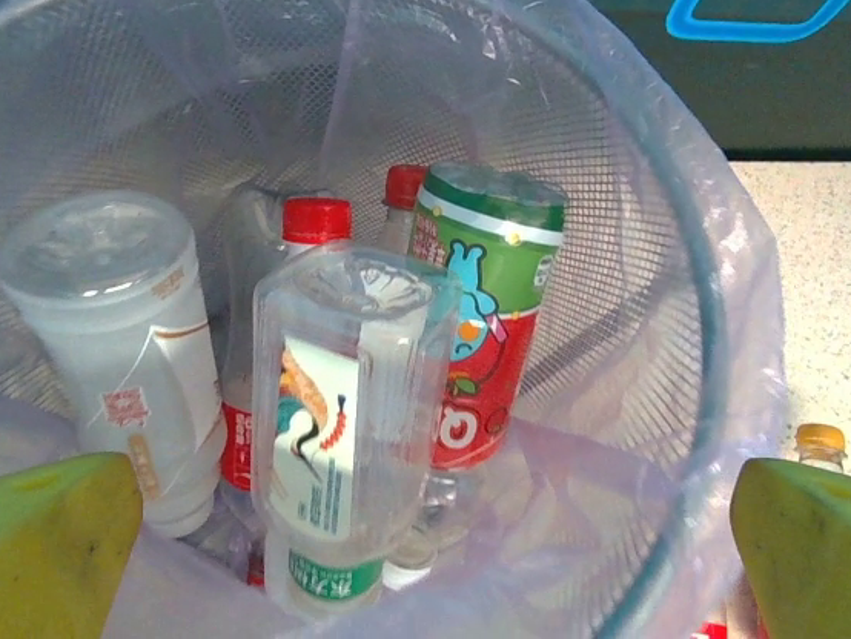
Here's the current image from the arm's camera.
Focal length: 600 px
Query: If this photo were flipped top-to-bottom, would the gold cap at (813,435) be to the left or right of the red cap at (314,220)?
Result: Right.
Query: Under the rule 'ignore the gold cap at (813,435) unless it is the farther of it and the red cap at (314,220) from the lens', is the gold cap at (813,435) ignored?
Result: No.
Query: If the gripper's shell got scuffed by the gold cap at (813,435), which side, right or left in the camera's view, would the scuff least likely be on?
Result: Left.
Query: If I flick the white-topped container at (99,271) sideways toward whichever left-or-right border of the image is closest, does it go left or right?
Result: Left.
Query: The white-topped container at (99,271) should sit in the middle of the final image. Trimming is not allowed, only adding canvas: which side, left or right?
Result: Left.
